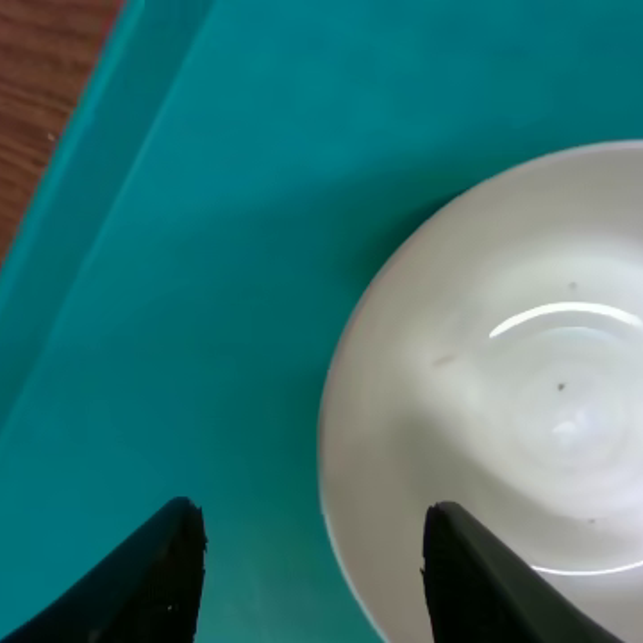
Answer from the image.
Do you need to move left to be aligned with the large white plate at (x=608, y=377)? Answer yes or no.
no
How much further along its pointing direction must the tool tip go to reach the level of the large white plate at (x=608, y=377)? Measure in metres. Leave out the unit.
0.061
